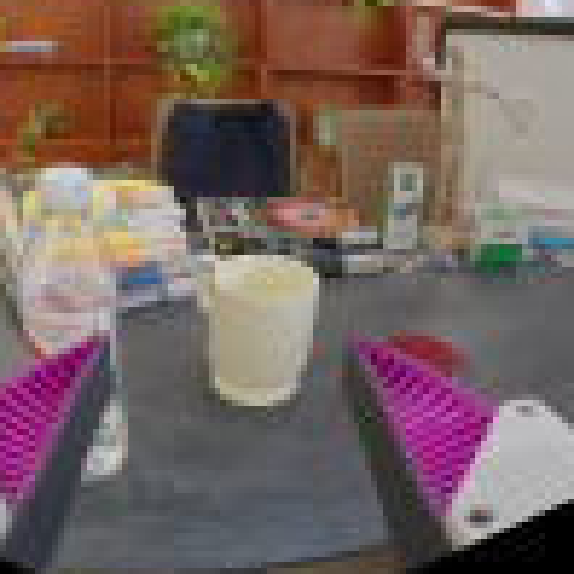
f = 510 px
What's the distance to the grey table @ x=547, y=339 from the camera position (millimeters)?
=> 543 mm, roughly.
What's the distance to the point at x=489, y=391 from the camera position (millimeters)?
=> 461 mm, roughly.
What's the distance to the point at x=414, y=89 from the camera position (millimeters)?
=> 2655 mm, roughly.
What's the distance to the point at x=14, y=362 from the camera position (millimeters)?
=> 431 mm, roughly.
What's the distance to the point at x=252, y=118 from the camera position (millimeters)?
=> 1211 mm, roughly.
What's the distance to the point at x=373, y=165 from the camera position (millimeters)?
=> 1299 mm, roughly.
